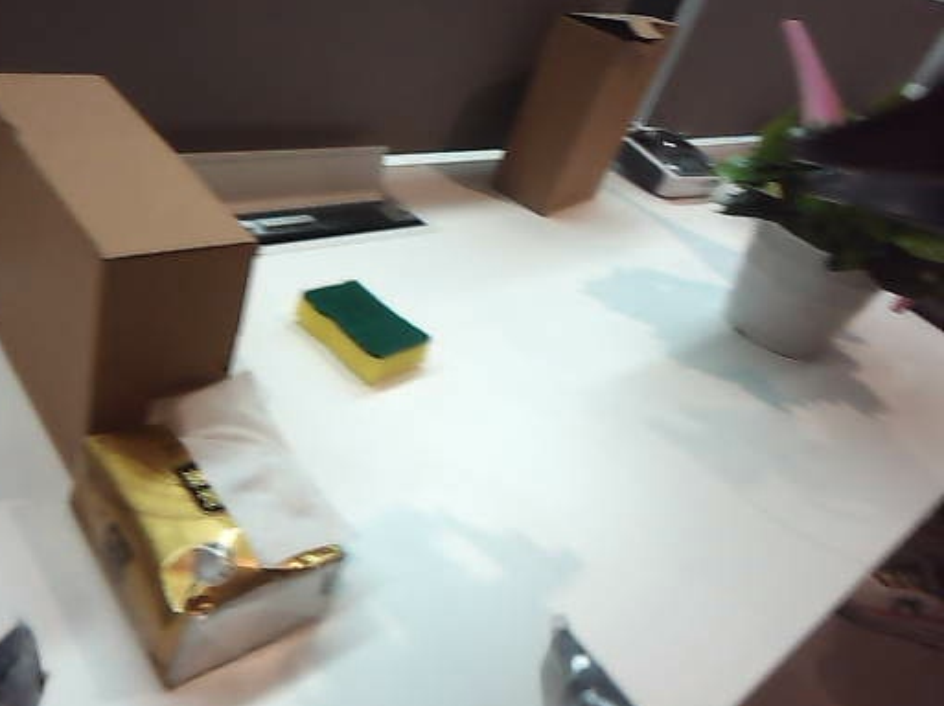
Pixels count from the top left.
To bring the sponge toward the tissue pack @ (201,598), should the gripper drag it rightward in the image?
Answer:
no
Which direction, left or right in the image, do you nudge the tissue pack to move it nearer the sponge?
Answer:
right
If this photo were converted to a disparity image with closer points shown lighter, which would be lighter, the sponge or the tissue pack?
Answer:
the tissue pack
Sliding the white pot @ (790,304) straight sideways out of the frame, which way is the shorter trip, left or right?
Answer:
right
Which of the cardboard box @ (598,59) or the sponge would a compact lightbox less easily hold for photographing?
Answer:
the cardboard box
If something moved straight from the lens to each object at the same pace, which trip, to the tissue pack or the sponge, would be quicker?
Answer:
the tissue pack
